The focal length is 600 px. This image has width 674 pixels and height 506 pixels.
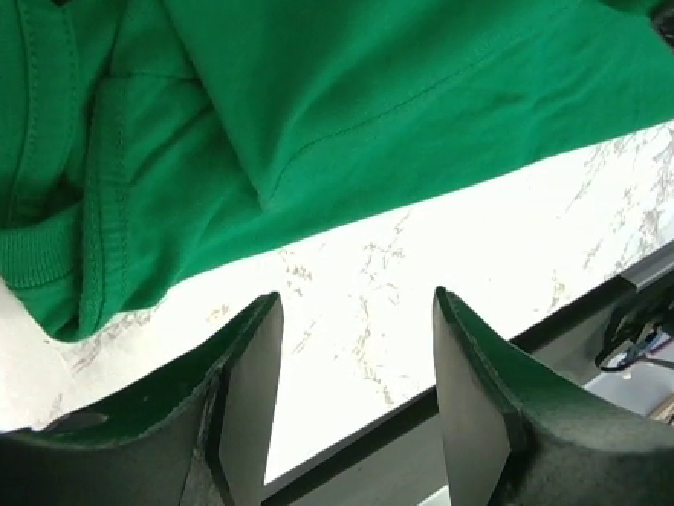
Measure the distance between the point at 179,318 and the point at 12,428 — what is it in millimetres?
62

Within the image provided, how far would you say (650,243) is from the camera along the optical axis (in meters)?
0.464

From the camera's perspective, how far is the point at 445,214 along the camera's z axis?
275mm

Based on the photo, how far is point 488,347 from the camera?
104 mm

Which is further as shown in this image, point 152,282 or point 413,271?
point 413,271

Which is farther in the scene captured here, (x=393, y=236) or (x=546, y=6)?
(x=393, y=236)

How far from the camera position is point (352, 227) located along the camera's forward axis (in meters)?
0.241

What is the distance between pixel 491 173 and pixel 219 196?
0.437 feet

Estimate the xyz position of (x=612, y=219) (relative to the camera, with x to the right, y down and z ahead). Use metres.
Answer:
(0.183, -0.022, 0.390)

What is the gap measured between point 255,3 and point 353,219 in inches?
3.83

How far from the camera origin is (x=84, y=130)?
15.2 cm

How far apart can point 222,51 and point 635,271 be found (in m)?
0.428

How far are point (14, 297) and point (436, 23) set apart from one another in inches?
5.65

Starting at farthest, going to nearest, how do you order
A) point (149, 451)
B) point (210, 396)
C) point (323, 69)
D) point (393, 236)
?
1. point (393, 236)
2. point (323, 69)
3. point (210, 396)
4. point (149, 451)

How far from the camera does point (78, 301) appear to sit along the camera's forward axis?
0.174m

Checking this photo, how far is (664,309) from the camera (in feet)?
1.788

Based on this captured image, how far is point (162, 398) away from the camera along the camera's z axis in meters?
0.083

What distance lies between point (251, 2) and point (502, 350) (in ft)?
0.339

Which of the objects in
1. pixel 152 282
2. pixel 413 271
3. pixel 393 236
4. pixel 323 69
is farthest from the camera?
pixel 413 271

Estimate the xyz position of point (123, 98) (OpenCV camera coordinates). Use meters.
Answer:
(-0.053, -0.038, 0.148)

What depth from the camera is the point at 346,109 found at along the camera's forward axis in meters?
0.168

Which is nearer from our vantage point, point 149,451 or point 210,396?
point 149,451

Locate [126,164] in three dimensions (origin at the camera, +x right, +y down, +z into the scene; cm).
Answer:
(-5.5, -2.3, 15.7)
